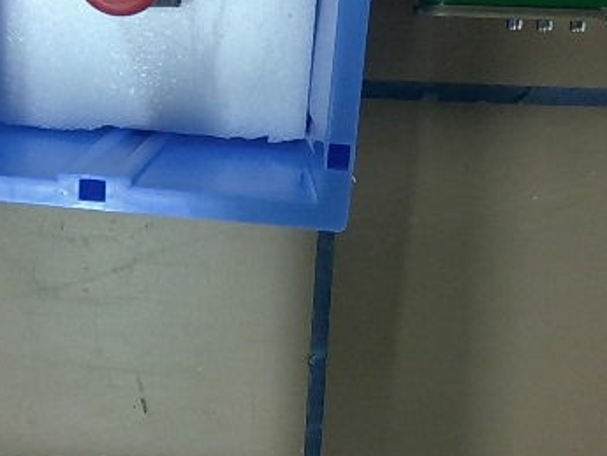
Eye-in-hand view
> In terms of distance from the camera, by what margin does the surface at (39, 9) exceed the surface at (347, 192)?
78 millimetres
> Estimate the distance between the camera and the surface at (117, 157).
359 millimetres
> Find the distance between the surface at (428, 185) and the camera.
461 millimetres
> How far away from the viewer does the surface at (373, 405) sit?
492 millimetres
